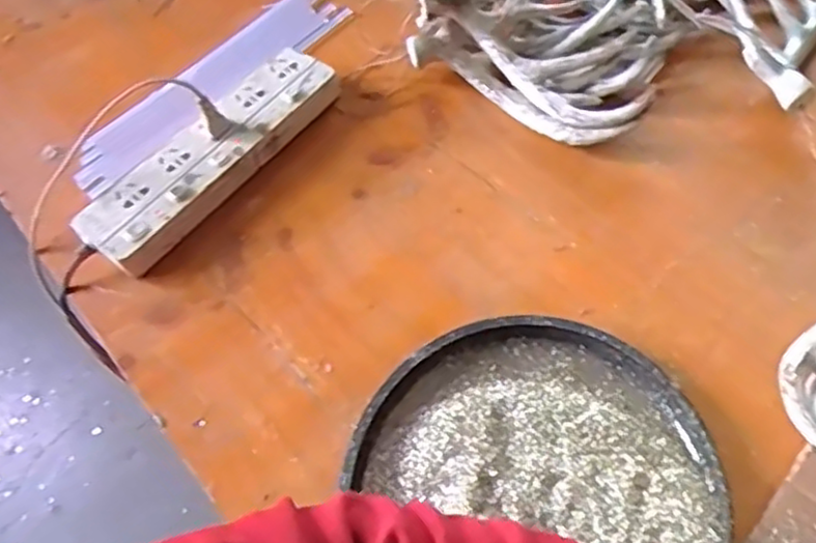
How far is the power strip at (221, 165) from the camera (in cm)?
60.2
